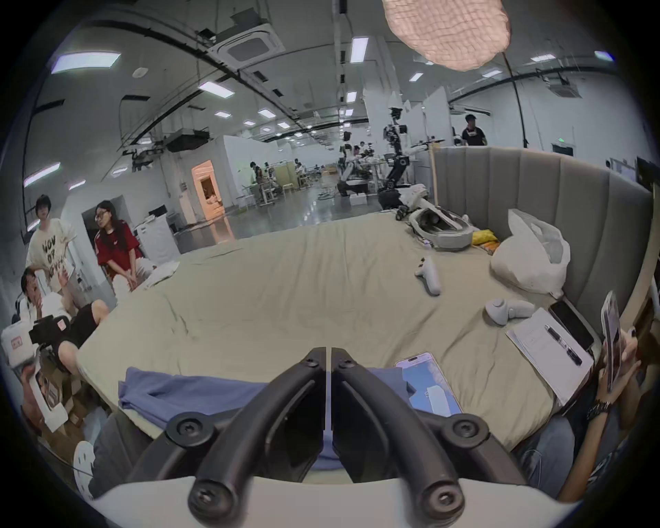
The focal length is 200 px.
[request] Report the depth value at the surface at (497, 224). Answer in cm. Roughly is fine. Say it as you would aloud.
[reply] Fifty-four centimetres
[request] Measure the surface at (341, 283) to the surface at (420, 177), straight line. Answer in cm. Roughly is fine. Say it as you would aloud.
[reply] Three hundred ninety-one centimetres
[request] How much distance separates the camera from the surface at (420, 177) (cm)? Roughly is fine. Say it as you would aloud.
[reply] Three hundred forty-seven centimetres
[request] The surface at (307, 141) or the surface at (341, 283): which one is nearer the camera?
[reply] The surface at (341, 283)
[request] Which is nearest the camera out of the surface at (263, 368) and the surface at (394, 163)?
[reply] The surface at (263, 368)
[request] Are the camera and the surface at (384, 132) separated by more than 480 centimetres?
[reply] No
